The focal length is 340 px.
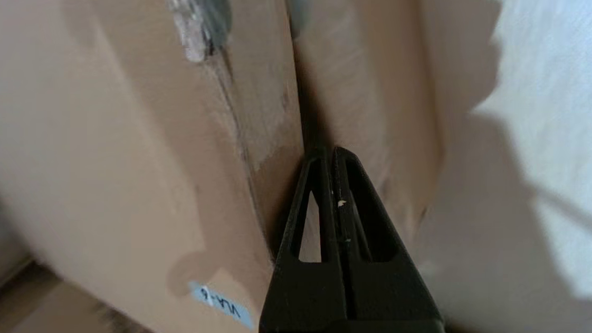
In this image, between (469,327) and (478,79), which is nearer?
(478,79)

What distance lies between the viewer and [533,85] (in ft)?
0.639

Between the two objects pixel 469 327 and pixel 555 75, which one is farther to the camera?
pixel 469 327

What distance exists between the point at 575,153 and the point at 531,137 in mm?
27

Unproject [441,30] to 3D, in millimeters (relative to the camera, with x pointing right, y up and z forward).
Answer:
(87, 81, 200)

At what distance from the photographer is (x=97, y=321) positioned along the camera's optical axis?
3.290ft

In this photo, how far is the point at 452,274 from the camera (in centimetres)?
33.7

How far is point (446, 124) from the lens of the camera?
236 millimetres

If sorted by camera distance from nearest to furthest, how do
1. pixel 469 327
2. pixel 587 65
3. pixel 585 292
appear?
pixel 587 65 → pixel 585 292 → pixel 469 327

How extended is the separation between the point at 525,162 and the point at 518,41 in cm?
8.6

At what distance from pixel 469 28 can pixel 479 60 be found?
2.0 cm

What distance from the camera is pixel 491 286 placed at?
0.321m

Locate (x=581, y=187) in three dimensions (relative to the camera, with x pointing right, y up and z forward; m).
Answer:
(0.189, -0.014, 0.220)

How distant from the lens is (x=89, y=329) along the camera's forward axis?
984 millimetres

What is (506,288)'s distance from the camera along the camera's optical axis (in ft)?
1.025

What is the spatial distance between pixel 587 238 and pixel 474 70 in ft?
0.510

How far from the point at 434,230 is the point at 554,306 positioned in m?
0.124

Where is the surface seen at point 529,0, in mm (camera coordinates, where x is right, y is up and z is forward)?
(120, 85, 171)

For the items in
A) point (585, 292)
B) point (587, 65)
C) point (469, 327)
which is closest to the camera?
point (587, 65)

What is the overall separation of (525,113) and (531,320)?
0.760 ft

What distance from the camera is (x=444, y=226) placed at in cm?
30.3

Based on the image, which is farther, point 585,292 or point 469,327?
point 469,327

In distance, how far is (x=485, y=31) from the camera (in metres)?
0.189
